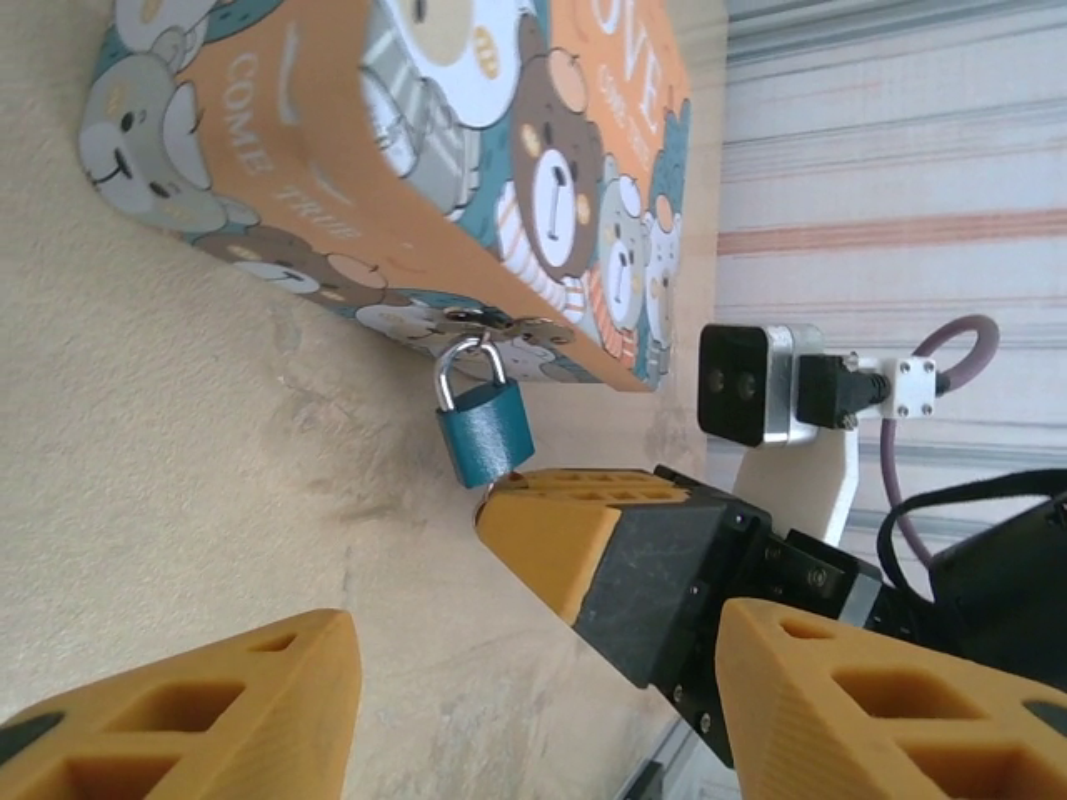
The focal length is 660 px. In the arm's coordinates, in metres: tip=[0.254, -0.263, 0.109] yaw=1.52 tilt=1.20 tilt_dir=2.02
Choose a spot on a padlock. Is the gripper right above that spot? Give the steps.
Padlock: pixel (485, 430)
Where the gripper would land: (114, 568)
Offset right in the image ≈ 0.074 m
Offset up in the image ≈ 0.026 m
Image right, in the arm's axes = (cos(yaw), sin(yaw)) = (cos(1.52), sin(1.52)) = (0.051, 0.999)
Image up, in the arm's axes = (-sin(yaw), cos(yaw)) = (-0.999, 0.051)
Move = offset right × image right + offset up × image up = 0.074 × (0.051, 0.999) + 0.026 × (-0.999, 0.051) = (-0.022, 0.075) m
Target = tip + move = (0.254, -0.263) + (-0.022, 0.075) = (0.232, -0.188) m
Length of the move = √((-0.022)² + 0.075²) = 0.078 m
Lined up (within 0.02 m)? 0.078 ≥ 0.02, so no
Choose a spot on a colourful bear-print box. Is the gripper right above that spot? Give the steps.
Colourful bear-print box: pixel (435, 150)
Where the gripper would land: (114, 568)
Offset right in the image ≈ 0.005 m
Offset up in the image ≈ 0.074 m
Image right, in the arm's axes = (cos(yaw), sin(yaw)) = (cos(1.52), sin(1.52)) = (0.051, 0.999)
Image up, in the arm's axes = (-sin(yaw), cos(yaw)) = (-0.999, 0.051)
Move = offset right × image right + offset up × image up = 0.005 × (0.051, 0.999) + 0.074 × (-0.999, 0.051) = (-0.074, 0.009) m
Target = tip + move = (0.254, -0.263) + (-0.074, 0.009) = (0.180, -0.254) m
Length of the move = √((-0.074)² + 0.009²) = 0.075 m
Lined up (within 0.02 m)? 0.075 ≥ 0.02, so no
